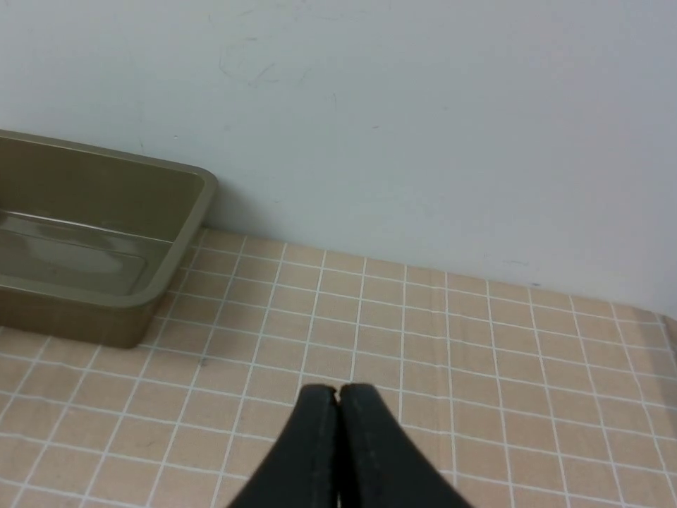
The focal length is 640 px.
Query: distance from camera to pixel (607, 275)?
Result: approx. 74.0 centimetres
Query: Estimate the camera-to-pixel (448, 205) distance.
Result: approx. 70.9 centimetres
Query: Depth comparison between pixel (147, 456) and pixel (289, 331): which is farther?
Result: pixel (289, 331)
